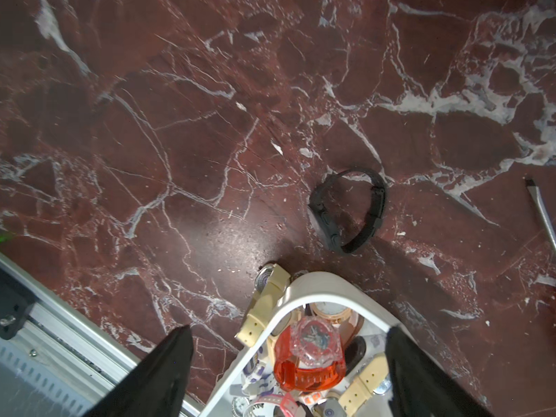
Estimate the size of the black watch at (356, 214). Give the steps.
Actual size: about 6.3 cm
Edge pixels: (337, 173), (367, 239)
Size in pixels = sqrt((367 - 337)^2 + (239 - 173)^2) = 72 px
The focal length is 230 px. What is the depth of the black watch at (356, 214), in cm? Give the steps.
Distance = focal length * actual size / size in pixels = 230 * 6.3 / 72 = 20.1 cm
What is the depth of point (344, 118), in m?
0.213
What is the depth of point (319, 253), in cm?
24.0
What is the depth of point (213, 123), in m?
0.227
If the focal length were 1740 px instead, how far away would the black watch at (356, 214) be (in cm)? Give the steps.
Distance = focal length * actual size / size in pixels = 1740 * 6.3 / 72 = 152.2 cm
